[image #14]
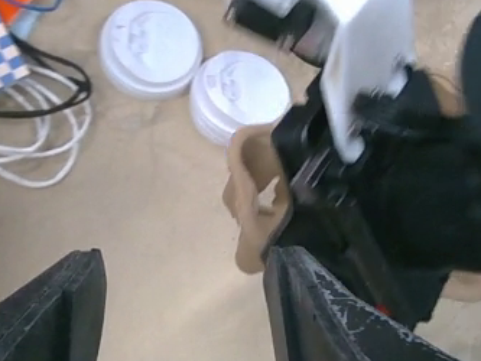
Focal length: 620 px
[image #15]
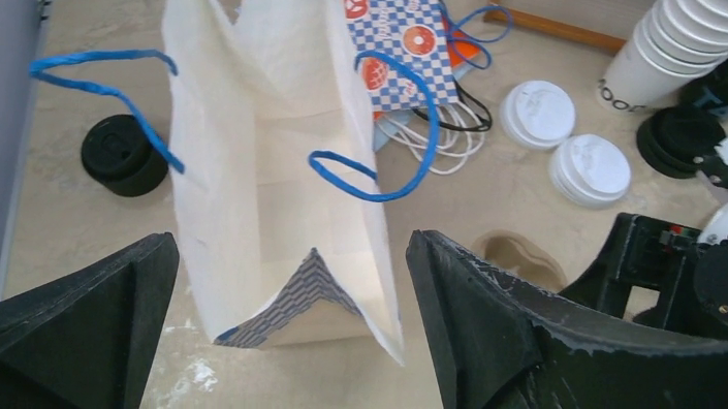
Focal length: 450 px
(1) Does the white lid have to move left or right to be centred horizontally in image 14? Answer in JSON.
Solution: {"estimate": "right"}
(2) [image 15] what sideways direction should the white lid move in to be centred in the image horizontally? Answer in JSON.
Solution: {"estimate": "left"}
